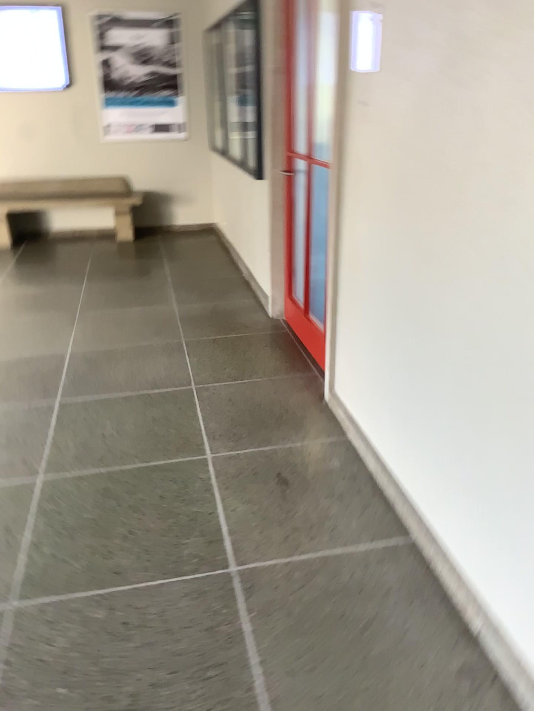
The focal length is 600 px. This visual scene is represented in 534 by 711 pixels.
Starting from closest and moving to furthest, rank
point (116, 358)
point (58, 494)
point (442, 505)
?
point (442, 505) → point (58, 494) → point (116, 358)

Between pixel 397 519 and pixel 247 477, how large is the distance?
62 cm

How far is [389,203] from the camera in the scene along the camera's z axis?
213cm

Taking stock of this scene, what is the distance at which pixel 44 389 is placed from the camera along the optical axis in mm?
3162

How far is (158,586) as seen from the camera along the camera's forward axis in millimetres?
1897

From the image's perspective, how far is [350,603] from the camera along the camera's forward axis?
6.04 feet

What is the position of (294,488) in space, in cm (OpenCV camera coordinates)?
(11, 54, 237)

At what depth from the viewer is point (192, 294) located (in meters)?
4.59

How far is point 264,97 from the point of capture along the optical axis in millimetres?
3770

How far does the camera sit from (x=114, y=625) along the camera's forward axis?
1764mm

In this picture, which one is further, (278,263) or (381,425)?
(278,263)

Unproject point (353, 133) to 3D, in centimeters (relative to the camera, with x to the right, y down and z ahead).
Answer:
(35, -90, 244)

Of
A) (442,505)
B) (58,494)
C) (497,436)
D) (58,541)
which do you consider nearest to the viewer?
(497,436)

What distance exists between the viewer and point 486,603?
1.67 metres

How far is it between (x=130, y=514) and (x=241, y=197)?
10.7ft

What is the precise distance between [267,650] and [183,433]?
123cm

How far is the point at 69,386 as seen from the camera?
319 centimetres

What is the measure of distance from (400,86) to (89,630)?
195cm

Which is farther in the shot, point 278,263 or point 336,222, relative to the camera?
point 278,263

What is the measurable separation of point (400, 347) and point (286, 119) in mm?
1961

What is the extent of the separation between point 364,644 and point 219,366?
1.95m

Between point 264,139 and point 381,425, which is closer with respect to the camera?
point 381,425

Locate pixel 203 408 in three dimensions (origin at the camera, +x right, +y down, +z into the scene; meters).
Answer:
(-0.32, 0.27, 2.97)
